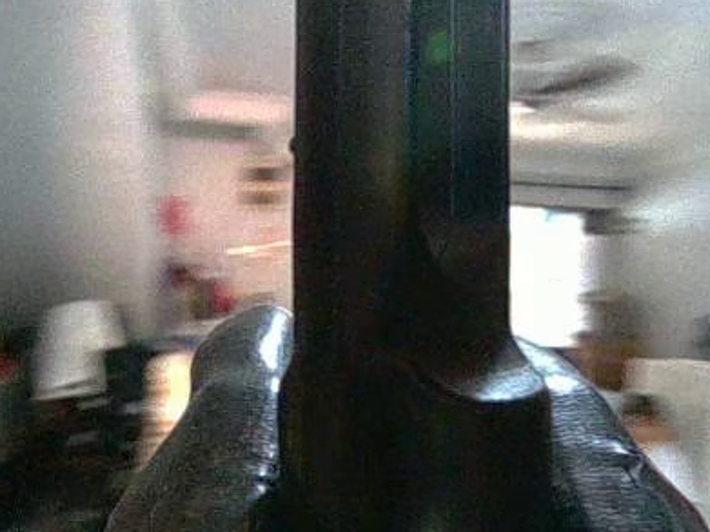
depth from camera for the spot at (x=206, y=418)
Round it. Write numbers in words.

Seven centimetres.

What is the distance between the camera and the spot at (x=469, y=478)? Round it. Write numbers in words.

Six centimetres.

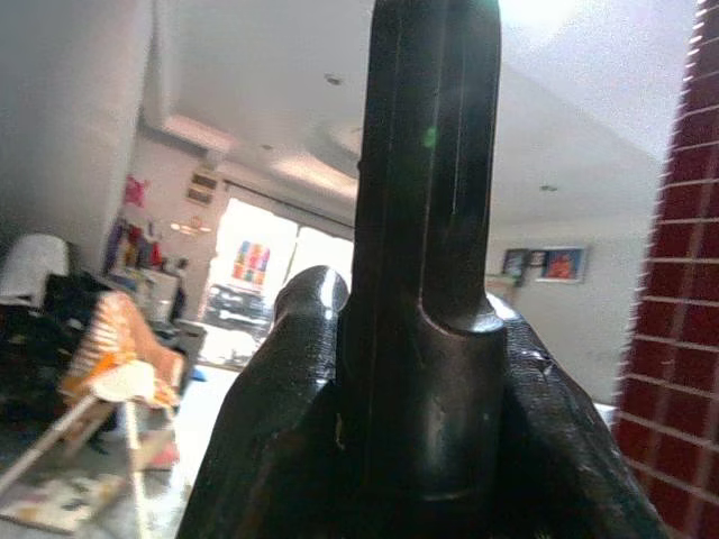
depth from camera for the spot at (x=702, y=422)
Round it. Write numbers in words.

Forty-six centimetres.

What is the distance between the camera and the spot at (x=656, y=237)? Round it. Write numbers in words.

Fifty-six centimetres.

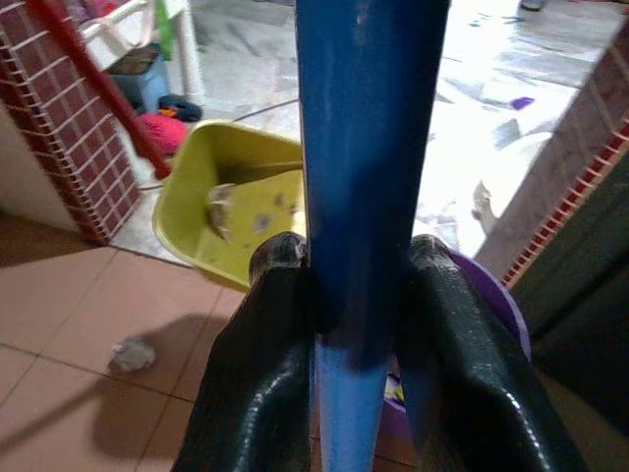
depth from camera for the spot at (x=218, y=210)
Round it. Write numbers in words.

Sixty-four centimetres.

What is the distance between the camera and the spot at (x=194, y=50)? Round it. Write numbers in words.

One hundred twenty-nine centimetres.

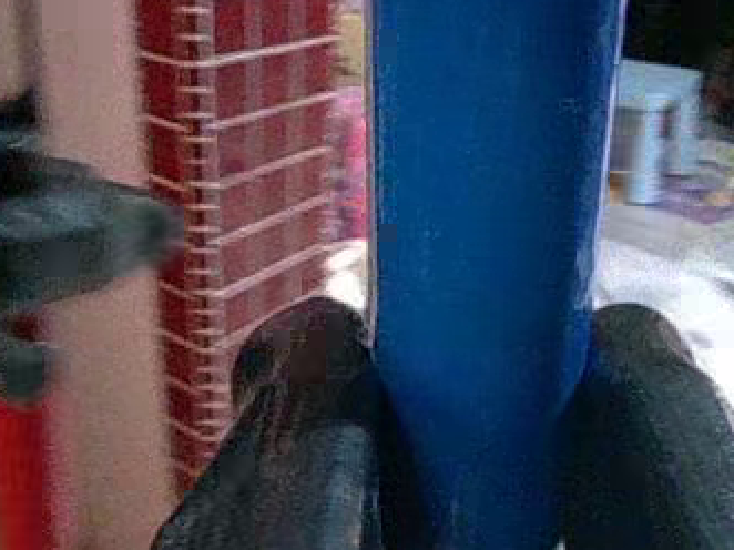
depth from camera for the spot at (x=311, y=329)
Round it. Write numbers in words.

Nine centimetres.

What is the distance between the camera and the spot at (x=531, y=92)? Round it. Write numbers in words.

Seven centimetres.

